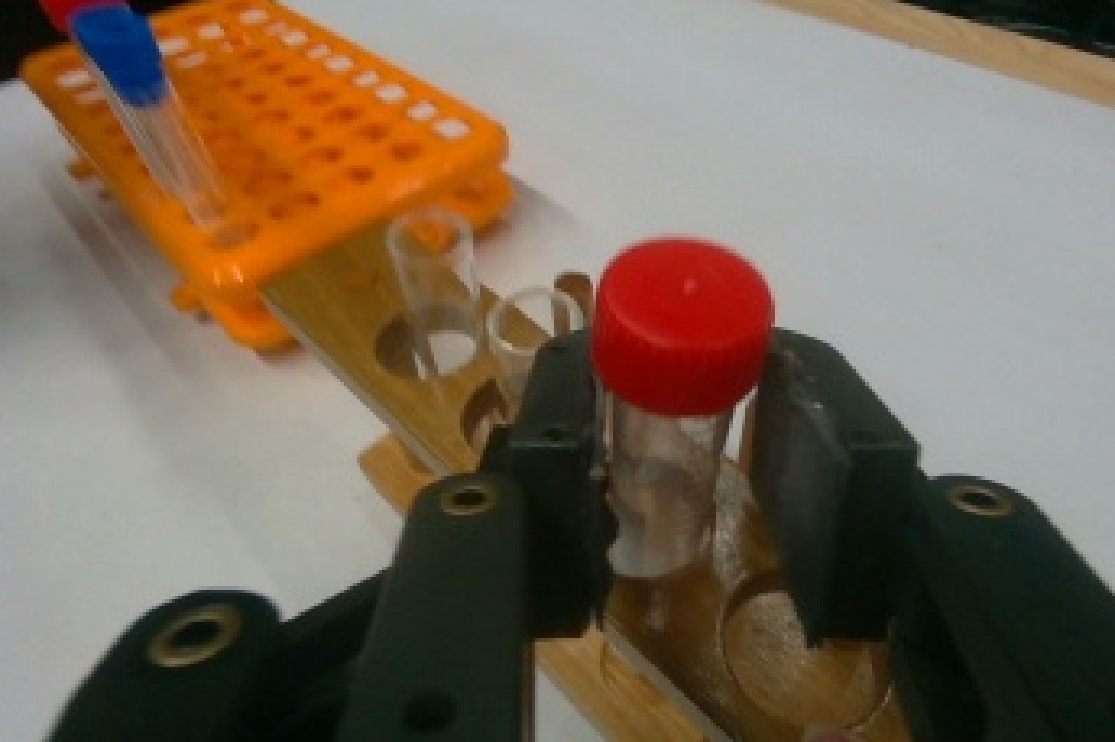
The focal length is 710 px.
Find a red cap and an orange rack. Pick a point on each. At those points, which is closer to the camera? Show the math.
Red cap: pixel (685, 306), depth ≈ 7.0 cm
Orange rack: pixel (341, 147), depth ≈ 27.2 cm
Depths: 7.0 < 27.2
Closer to the camera: red cap
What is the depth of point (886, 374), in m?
0.24
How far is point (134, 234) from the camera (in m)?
0.32
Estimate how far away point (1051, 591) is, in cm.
5.7
